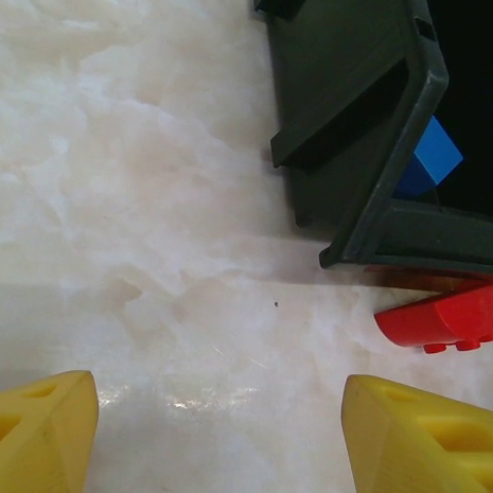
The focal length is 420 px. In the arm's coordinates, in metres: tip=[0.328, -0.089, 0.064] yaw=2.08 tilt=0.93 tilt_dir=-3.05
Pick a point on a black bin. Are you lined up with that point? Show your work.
Black bin: at (362, 143)
Spot straight below the gripper: (144, 396)
Offset right in the picture ≈ 0.053 m
Offset up in the picture ≈ 0.080 m
Picture right, in the arm's axes = (cos(yaw), sin(yaw)) = (cos(2.08), sin(2.08)) = (-0.487, 0.873)
Picture up, in the arm's axes = (-sin(yaw), cos(yaw)) = (-0.873, -0.487)
Move = offset right * picture right + offset up * picture up = 0.053 * (-0.487, 0.873) + 0.080 * (-0.873, -0.487) = (-0.096, 0.007) m
Goal = tip + move = (0.328, -0.089) + (-0.096, 0.007) = (0.232, -0.082) m
Length of the move = sqrt((-0.096)^2 + 0.007^2) = 0.096 m
Lined up (within 0.02 m)? 0.096 >= 0.02, so no
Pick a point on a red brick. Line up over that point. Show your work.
Red brick: at (468, 313)
Spot straight below the gripper: (144, 396)
Offset right in the picture ≈ 0.127 m
Offset up in the picture ≈ 0.033 m
Picture right, in the arm's axes = (cos(yaw), sin(yaw)) = (cos(2.08), sin(2.08)) = (-0.487, 0.873)
Picture up, in the arm's axes = (-sin(yaw), cos(yaw)) = (-0.873, -0.487)
Move = offset right * picture right + offset up * picture up = 0.127 * (-0.487, 0.873) + 0.033 * (-0.873, -0.487) = (-0.091, 0.095) m
Goal = tip + move = (0.328, -0.089) + (-0.091, 0.095) = (0.237, 0.006) m
Length of the move = sqrt((-0.091)^2 + 0.095^2) = 0.132 m
Lined up to begin with (within 0.02 m)? 0.132 >= 0.02, so no
